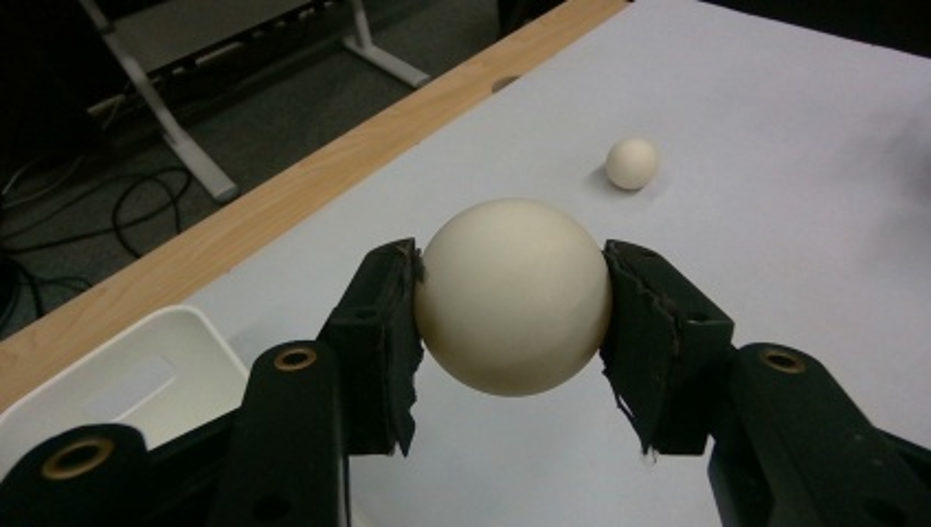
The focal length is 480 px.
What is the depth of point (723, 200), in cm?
37.0
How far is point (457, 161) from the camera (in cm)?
42.8
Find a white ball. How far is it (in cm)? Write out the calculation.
Location: (631, 163)
Endpoints: (604, 164), (657, 164)
Span in pixels = 657 - 604 = 53 px
Physical span ≈ 3.9 cm
Depth = focal length × physical span / span in pixels = 480 × 3.9 / 53 = 35.3 cm
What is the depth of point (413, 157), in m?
0.438
